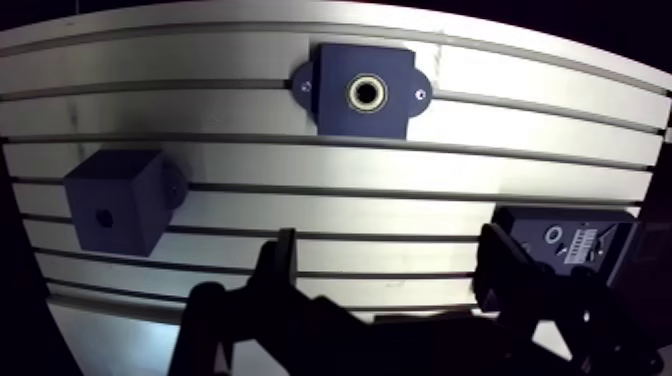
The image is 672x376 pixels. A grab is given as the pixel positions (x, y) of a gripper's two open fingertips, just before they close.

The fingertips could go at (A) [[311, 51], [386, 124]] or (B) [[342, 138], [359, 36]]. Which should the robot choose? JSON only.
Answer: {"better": "B", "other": "finger_hits_object"}

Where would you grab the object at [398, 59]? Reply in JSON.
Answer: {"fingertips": [[350, 35], [359, 138]]}

